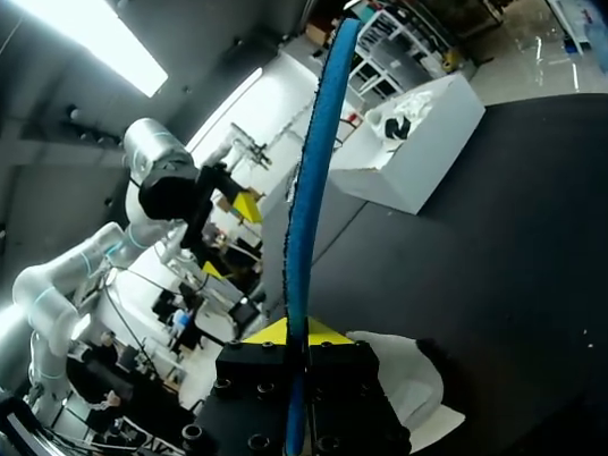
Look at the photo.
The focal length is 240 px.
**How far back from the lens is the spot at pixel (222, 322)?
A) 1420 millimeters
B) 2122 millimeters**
B

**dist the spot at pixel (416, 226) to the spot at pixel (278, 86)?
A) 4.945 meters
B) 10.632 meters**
A

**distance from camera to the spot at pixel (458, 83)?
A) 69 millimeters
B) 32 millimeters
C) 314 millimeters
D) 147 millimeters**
C

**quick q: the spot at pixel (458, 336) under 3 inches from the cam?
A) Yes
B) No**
B

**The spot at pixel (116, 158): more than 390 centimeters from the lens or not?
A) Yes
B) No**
B

